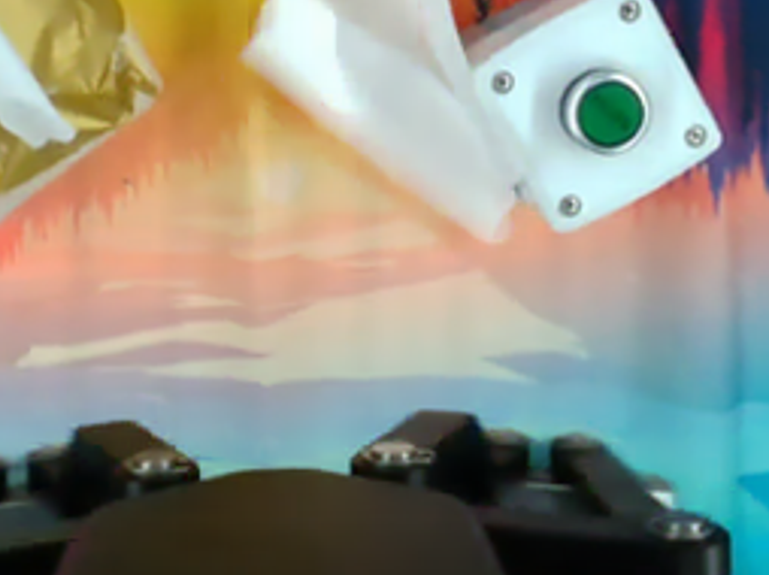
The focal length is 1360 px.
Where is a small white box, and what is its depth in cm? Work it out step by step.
Pixel: (585, 83)
Edge pixels: (506, 135), (676, 50)
Span in pixels = √((676 - 506)² + (135 - 50)²) = 190 px
Real span ≈ 6.8 cm
Distance from the camera = focal length × real span / span in pixels = 1360 × 6.8 / 190 = 48.7 cm
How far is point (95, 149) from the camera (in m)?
0.552
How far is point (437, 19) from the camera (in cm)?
46.8
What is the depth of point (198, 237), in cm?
56.0
